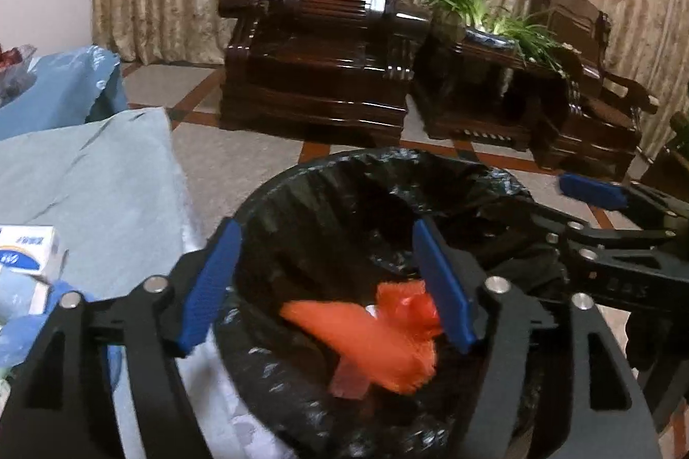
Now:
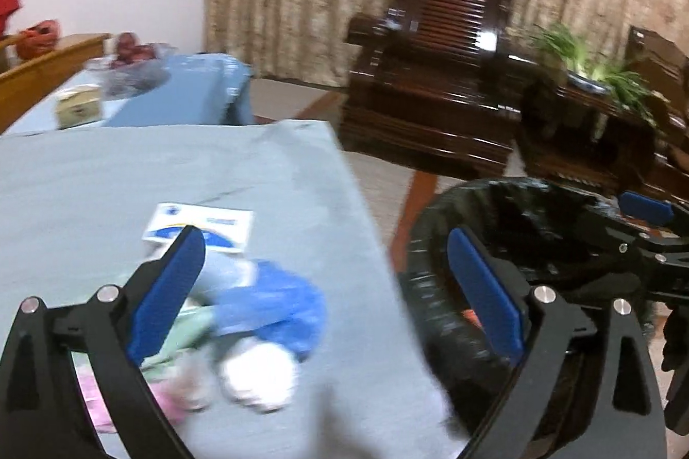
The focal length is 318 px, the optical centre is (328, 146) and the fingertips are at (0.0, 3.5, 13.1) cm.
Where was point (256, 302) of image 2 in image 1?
[27, 333]
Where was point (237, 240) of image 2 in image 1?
[40, 260]
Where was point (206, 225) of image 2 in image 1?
[20, 246]
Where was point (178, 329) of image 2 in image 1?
out of view
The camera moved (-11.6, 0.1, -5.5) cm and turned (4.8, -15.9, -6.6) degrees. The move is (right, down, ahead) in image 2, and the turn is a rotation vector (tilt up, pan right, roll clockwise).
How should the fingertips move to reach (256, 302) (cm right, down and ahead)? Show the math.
Match in image 1: (27, 333)
Lens distortion: too large to triangulate
Depth by eye ≈ 20.6 cm
Right of the camera ≈ -5.2 cm
Down from the camera ≈ 11.3 cm
Offset = (right, down, depth) − fingertips = (-5.2, 11.3, 20.6) − (0.0, 3.5, 13.1) = (-5.2, 7.8, 7.5) cm
Would closing now pinch that exact spot? no
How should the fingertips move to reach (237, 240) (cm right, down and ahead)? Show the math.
Match in image 1: (40, 260)
Lens distortion: too large to triangulate
Depth by eye ≈ 28.2 cm
Right of the camera ≈ -8.5 cm
Down from the camera ≈ 8.9 cm
Offset = (right, down, depth) − fingertips = (-8.5, 8.9, 28.2) − (0.0, 3.5, 13.1) = (-8.5, 5.4, 15.1) cm
Would closing now pinch that exact spot? no
